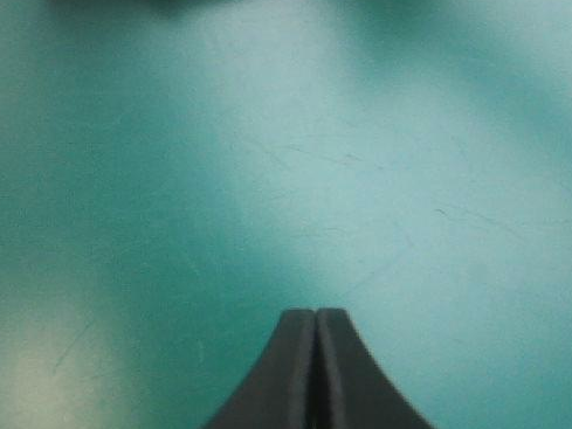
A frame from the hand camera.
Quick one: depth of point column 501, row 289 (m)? 0.312 meters.
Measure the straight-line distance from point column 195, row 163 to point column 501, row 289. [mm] 180 millimeters.
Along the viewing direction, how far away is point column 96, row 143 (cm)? 31.9 centimeters.
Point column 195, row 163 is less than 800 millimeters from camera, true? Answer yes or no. Yes.
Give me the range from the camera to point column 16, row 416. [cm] 30.8 centimeters.
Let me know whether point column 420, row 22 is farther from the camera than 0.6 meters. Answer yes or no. No.
